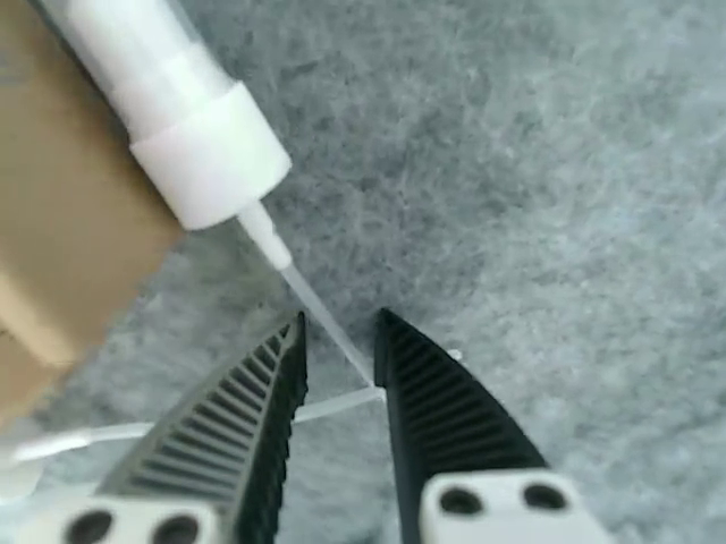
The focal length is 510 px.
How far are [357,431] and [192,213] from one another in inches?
2.73

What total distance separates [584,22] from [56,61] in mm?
95

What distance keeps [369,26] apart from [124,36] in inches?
1.66

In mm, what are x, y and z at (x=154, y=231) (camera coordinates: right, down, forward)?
(-38, -8, 94)

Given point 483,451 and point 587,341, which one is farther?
point 587,341

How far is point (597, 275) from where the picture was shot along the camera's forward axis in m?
0.116

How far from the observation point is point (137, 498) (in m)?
0.078

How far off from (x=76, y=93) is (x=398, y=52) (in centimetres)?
5.9

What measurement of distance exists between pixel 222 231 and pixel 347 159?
30 mm

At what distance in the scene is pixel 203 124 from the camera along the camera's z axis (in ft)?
0.278

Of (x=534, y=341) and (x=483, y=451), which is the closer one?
(x=483, y=451)

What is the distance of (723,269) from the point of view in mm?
114

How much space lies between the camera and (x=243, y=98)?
8.8cm

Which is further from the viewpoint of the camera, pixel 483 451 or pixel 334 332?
pixel 334 332

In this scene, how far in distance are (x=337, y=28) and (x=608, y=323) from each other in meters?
0.088

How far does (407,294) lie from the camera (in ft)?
0.389

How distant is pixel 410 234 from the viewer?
113 mm

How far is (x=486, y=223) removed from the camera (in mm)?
111

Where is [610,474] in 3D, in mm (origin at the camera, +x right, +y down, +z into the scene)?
(67, 53, 138)

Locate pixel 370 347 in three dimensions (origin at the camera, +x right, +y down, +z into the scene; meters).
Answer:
(0.002, 0.017, 0.124)

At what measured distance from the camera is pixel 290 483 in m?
0.137
